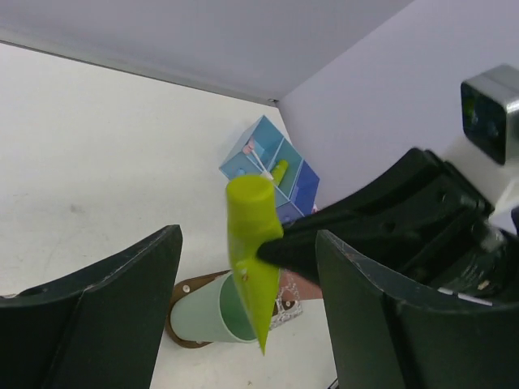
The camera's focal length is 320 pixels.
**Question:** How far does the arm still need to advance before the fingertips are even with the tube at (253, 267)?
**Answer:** about 13 mm

